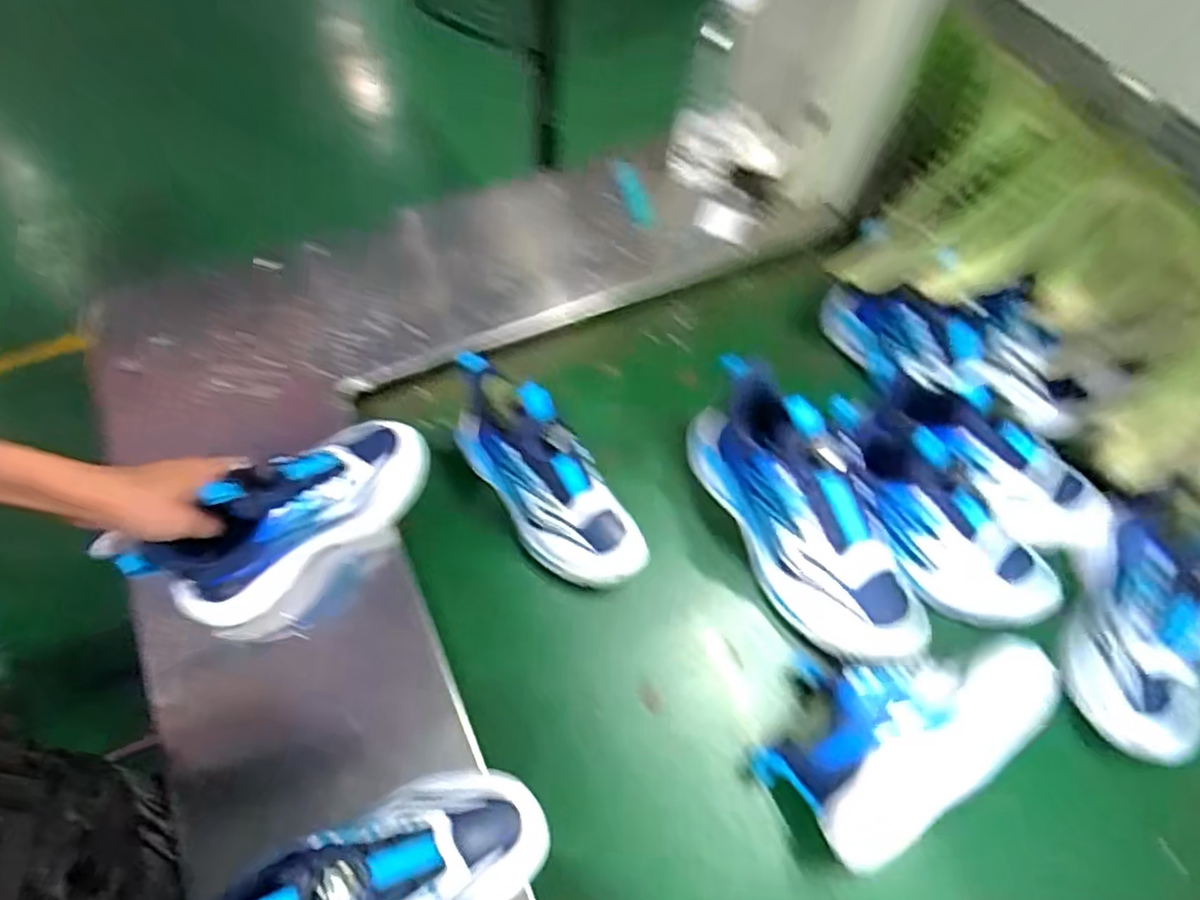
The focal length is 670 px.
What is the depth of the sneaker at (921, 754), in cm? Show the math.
Edges: (1039, 646), (832, 855)
True size across the view ~ 24.0 cm
Size in the image = sqrt((1039 - 832)**2 + (855 - 646)**2) = 294 px
Depth = focal length * true size / size in the image = 670 * 24.0 / 294 = 54.7 cm
